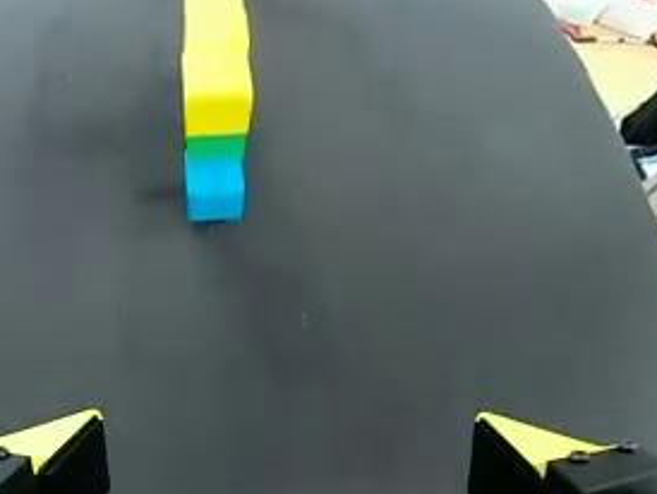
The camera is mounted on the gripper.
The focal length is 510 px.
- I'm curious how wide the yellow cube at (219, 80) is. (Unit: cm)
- 3.1 cm
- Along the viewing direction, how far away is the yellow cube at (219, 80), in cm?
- 21.9 cm
